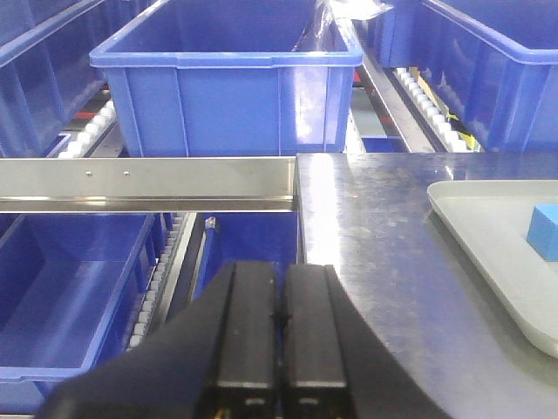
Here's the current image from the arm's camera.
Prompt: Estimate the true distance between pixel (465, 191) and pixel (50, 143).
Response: around 0.597 meters

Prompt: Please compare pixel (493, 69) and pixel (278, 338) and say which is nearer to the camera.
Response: pixel (278, 338)

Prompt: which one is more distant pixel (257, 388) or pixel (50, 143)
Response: pixel (50, 143)

